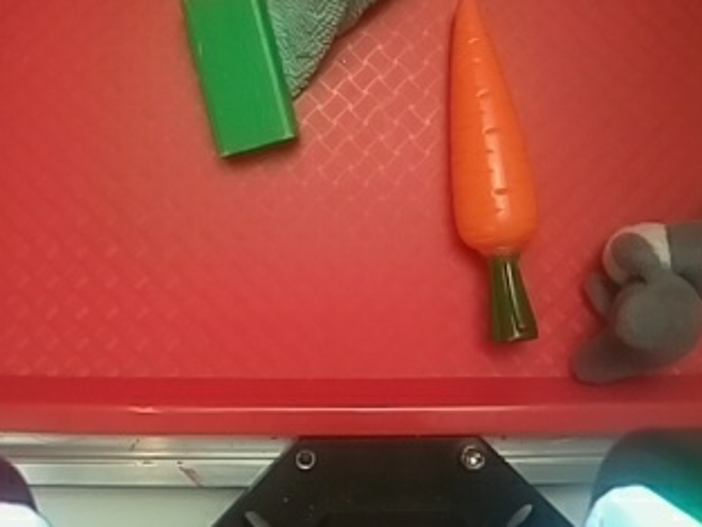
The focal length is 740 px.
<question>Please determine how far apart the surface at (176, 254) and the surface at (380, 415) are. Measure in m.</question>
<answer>My estimate is 0.099 metres.</answer>
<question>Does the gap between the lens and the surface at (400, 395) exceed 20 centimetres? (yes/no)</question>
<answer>Yes</answer>
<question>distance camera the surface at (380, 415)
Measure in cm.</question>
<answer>Around 27.4 centimetres.</answer>
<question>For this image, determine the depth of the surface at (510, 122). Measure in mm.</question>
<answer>About 274 millimetres.</answer>
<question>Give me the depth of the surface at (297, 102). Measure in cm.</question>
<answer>Depth: 28.8 centimetres.</answer>
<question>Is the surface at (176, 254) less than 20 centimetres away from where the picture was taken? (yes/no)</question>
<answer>No</answer>
